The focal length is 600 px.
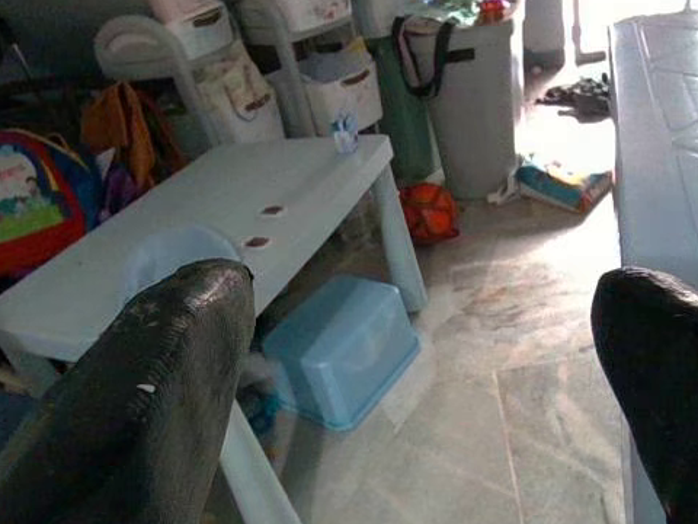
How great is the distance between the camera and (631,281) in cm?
9.3

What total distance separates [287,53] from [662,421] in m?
1.471

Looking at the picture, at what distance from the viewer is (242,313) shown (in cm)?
10.0

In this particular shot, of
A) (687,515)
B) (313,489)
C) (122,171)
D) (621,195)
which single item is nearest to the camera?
(687,515)

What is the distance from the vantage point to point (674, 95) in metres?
0.399

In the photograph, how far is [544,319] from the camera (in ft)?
3.971

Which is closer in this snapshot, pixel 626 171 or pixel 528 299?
pixel 626 171

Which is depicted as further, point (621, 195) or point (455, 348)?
point (455, 348)

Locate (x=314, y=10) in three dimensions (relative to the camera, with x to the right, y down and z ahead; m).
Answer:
(-0.079, -0.590, 1.385)

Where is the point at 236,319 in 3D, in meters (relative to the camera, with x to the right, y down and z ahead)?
(-0.018, 0.009, 0.096)

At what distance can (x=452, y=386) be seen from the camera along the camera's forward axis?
1.124 m

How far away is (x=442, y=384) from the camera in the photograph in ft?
3.723

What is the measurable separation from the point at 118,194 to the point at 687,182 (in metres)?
1.113

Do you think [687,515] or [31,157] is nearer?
[687,515]

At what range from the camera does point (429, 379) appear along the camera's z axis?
3.802 ft

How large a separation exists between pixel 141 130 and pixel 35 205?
0.828 ft

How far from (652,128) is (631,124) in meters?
0.016

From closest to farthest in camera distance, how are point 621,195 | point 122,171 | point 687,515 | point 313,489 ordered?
point 687,515, point 621,195, point 313,489, point 122,171

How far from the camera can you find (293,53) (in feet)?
4.723

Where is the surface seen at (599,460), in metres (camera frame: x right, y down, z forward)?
(0.401, 0.317, 0.919)

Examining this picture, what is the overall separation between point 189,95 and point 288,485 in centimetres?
90.4

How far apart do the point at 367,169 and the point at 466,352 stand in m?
0.420

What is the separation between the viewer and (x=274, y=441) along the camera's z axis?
44.87 inches
